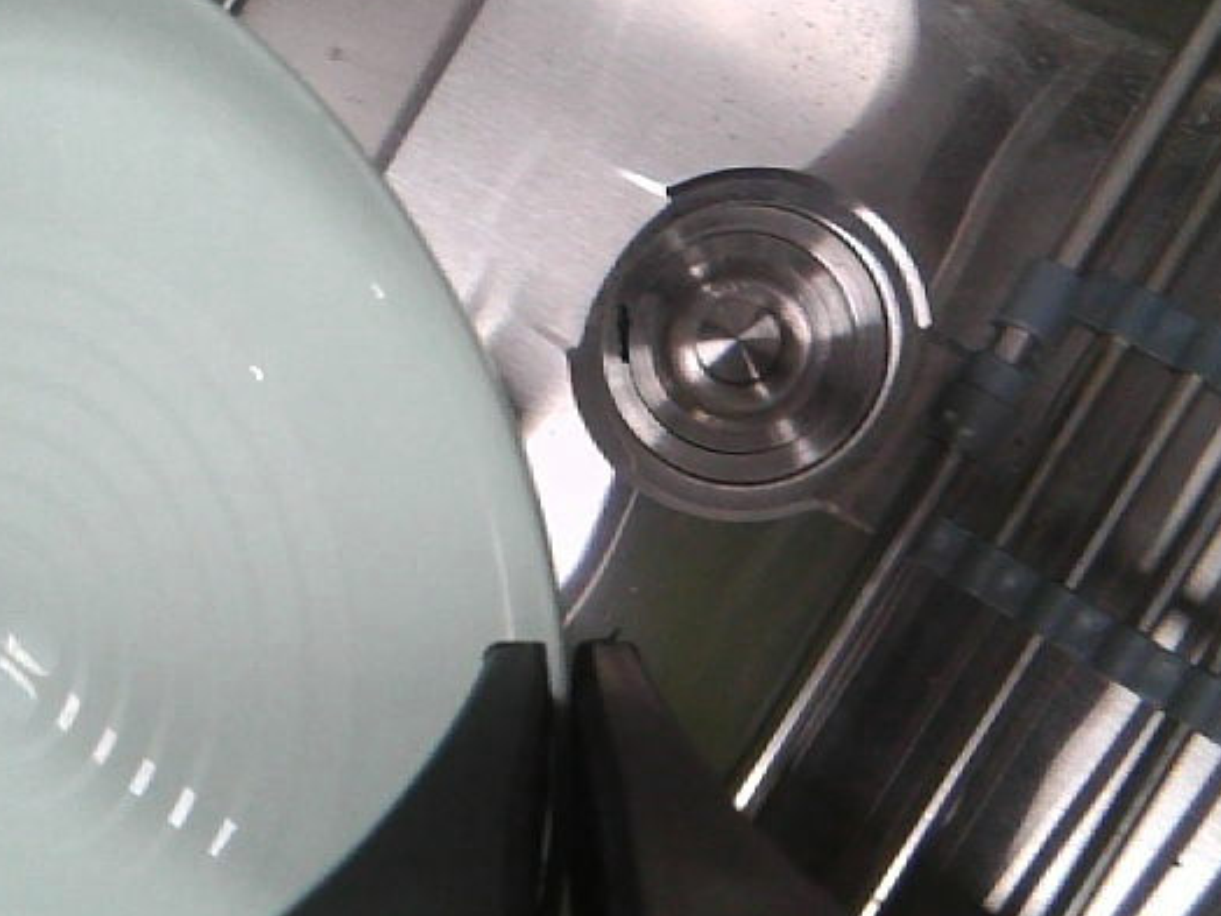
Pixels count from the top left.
1. Determine the distance from the plate at pixel (x=180, y=527) to the round steel drain at pixel (x=735, y=364).
(A) 0.490m
(B) 0.324m
(C) 0.214m
B
2. Quick check: the round steel drain wider than 0.09m?
(A) Yes
(B) No
A
3. Tell me which of the plate and the round steel drain sits nearer to the lens.
(A) the round steel drain
(B) the plate
B
